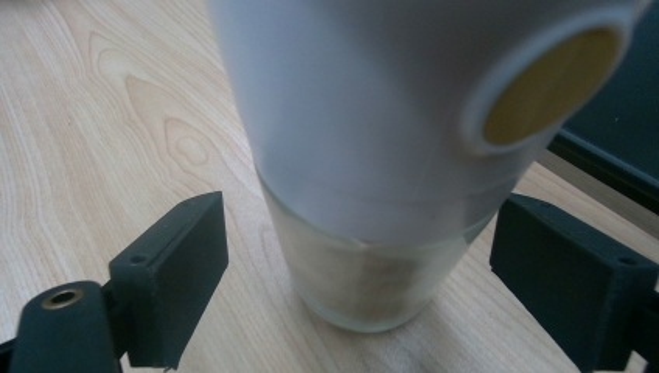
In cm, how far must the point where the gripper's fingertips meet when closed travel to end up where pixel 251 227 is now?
5.6

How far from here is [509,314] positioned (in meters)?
0.123

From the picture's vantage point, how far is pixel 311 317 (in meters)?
0.125

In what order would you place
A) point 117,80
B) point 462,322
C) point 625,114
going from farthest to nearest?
point 117,80
point 625,114
point 462,322

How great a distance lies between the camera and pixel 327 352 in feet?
0.390

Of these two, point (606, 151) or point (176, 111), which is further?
point (176, 111)

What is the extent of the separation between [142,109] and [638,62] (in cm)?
27.4

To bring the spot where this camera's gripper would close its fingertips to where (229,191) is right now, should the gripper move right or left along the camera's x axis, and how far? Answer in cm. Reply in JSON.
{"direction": "left", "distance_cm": 5.5}

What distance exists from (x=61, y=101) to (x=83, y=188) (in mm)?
77

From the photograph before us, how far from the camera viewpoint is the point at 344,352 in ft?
0.389

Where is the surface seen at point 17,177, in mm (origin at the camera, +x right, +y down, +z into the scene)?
(-154, -4, 166)

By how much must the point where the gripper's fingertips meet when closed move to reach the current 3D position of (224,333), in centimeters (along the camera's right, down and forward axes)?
(-4.7, 4.7, 1.0)

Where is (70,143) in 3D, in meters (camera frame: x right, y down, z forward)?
(-0.138, -0.023, 0.179)

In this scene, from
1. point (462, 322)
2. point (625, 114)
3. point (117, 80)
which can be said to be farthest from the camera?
point (117, 80)

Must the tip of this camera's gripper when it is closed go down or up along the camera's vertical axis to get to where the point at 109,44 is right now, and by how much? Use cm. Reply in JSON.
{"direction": "up", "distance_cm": 10.6}

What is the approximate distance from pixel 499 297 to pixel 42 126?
0.800 feet

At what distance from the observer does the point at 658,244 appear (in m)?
0.134

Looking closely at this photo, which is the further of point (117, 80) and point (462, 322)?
point (117, 80)

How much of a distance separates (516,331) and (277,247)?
9.4cm

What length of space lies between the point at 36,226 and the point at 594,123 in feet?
0.850

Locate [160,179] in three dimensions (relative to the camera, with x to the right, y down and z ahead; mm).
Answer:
(-82, -3, 165)

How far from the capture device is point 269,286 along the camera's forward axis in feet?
0.433

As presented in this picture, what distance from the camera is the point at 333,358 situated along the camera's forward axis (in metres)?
0.118

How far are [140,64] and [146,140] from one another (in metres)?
0.072

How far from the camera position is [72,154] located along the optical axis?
6.86 inches

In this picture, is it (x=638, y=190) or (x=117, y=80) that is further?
(x=117, y=80)

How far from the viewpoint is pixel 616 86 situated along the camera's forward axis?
171mm
